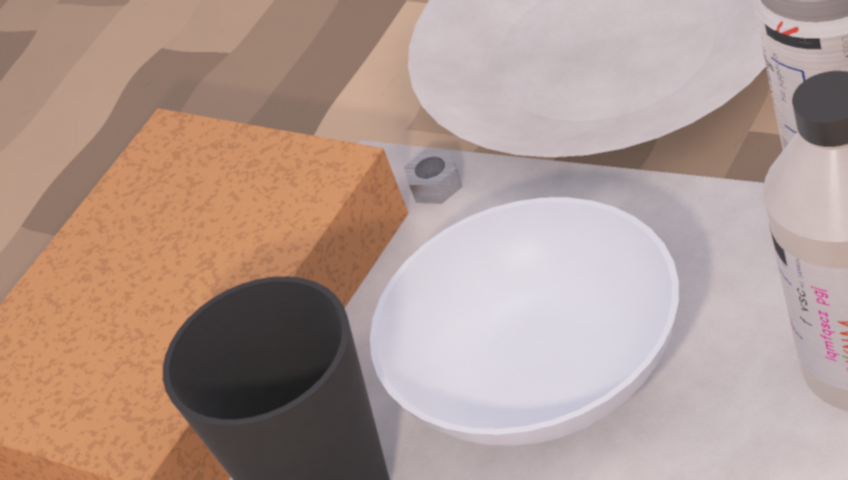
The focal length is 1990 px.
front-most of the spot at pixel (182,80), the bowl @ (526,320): the bowl @ (526,320)
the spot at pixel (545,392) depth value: 90.9 centimeters
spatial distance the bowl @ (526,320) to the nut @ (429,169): 12.8 centimeters
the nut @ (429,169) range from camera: 103.8 centimeters
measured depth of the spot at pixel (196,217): 99.4 centimeters
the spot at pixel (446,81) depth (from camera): 107.1 centimeters
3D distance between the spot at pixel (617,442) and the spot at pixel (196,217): 25.0 centimeters
